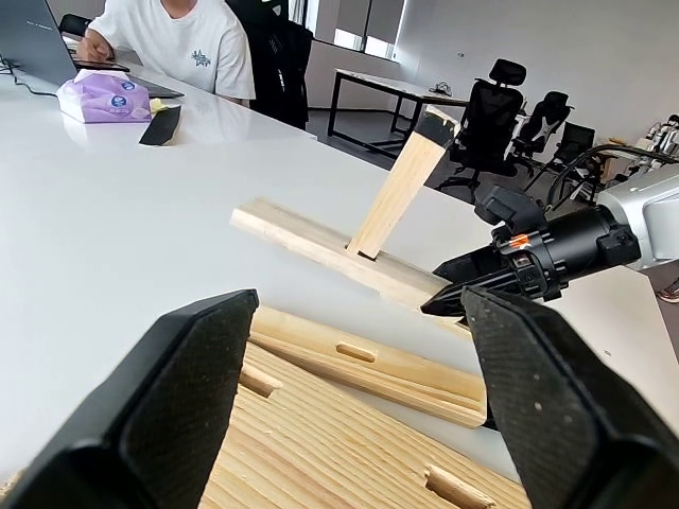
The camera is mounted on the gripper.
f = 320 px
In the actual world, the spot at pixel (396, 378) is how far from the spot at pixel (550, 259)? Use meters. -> 0.137 m
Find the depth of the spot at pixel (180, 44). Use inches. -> 38.9 in
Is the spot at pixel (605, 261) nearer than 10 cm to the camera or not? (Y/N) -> N
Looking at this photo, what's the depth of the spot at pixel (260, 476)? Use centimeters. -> 16.3 cm
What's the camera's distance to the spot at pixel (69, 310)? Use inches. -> 9.9 in
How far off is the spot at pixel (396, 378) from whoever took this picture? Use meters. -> 0.241 m
